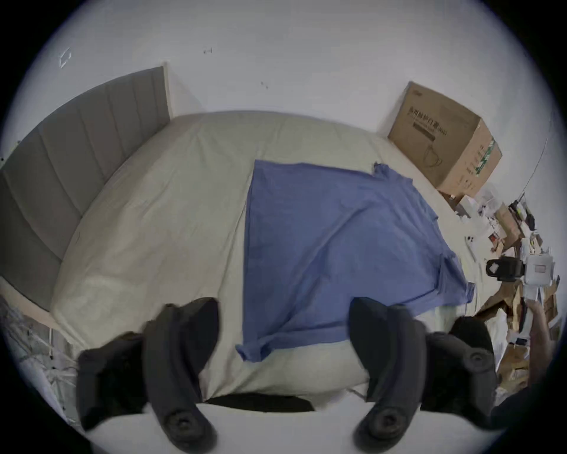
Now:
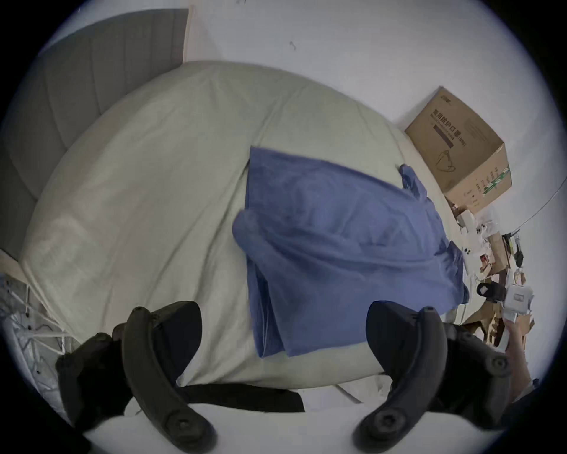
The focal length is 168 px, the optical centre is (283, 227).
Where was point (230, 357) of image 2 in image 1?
[245, 367]
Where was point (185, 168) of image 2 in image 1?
[193, 230]
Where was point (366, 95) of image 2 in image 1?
[342, 114]
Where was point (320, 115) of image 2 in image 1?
[299, 152]
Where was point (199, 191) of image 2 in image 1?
[207, 248]
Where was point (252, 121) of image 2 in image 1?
[240, 176]
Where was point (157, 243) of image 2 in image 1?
[183, 291]
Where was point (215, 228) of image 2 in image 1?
[223, 275]
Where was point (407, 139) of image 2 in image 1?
[390, 146]
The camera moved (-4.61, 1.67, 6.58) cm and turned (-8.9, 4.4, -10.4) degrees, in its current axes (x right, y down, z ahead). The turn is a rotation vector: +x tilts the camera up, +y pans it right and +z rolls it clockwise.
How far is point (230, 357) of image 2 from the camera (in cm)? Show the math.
Match in image 1: (245, 367)
Lens distortion: too large to triangulate
Estimated depth ≈ 14.4 cm
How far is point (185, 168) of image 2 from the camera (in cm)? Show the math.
Match in image 1: (193, 230)
Lens distortion: too large to triangulate
Estimated depth ≈ 22.3 cm
